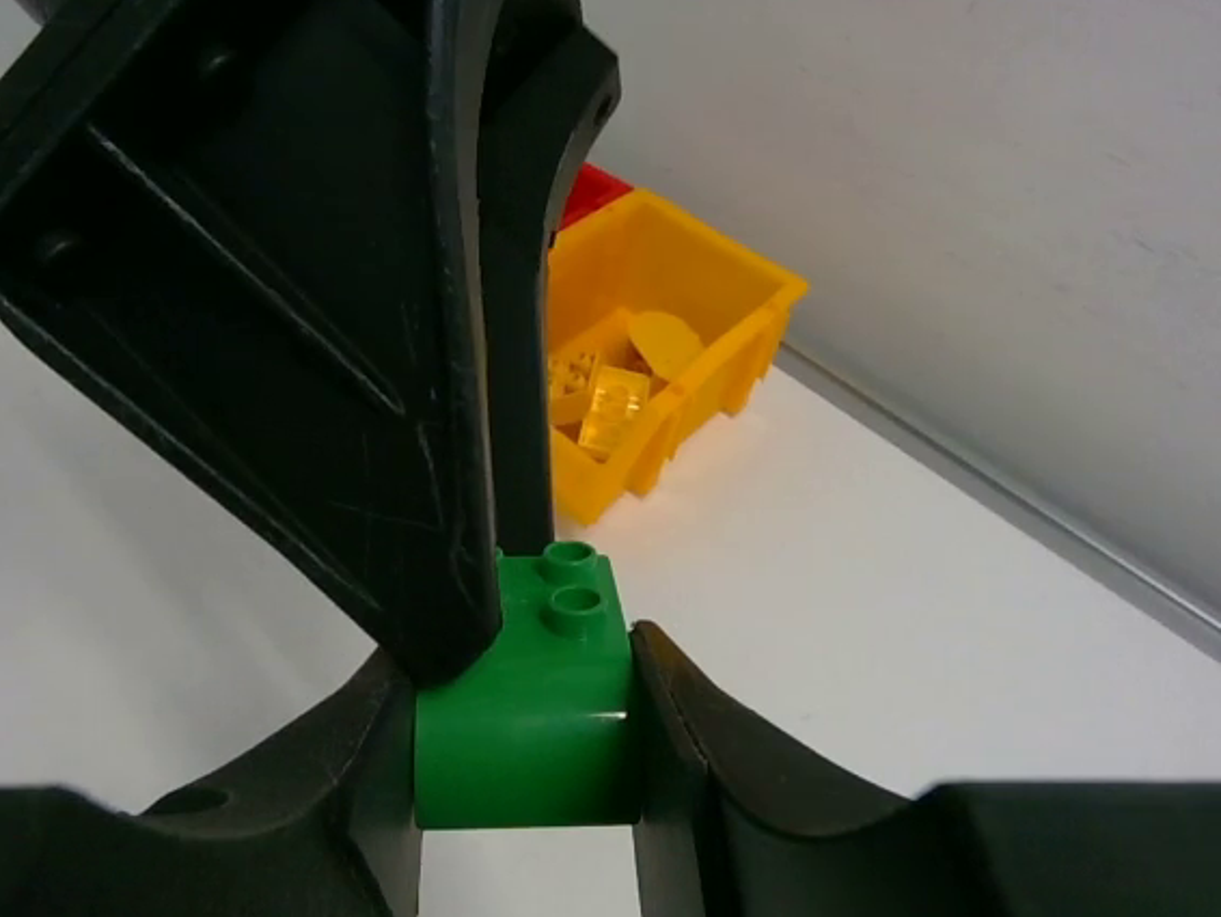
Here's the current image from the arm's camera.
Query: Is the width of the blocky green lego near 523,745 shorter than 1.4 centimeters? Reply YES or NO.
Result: NO
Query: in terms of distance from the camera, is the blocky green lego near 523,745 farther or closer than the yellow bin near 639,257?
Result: closer
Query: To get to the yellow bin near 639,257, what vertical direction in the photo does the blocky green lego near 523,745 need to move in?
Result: up
